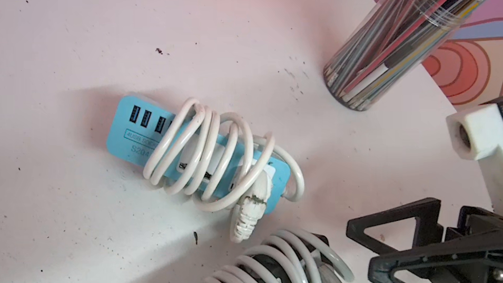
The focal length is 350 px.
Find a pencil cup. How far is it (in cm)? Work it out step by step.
Location: (408, 23)
Edges: (366, 21), (413, 66)
Span in pixels = √((413 - 366)² + (66 - 21)²) = 65 px
Real span ≈ 7.6 cm
Distance = focal length · real span / span in pixels = 350 · 7.6 / 65 = 40.9 cm
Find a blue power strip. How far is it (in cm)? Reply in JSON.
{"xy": [142, 122], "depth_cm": 28.7}
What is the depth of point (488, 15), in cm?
56.9
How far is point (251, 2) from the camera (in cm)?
50.7
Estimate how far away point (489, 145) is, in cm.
23.8
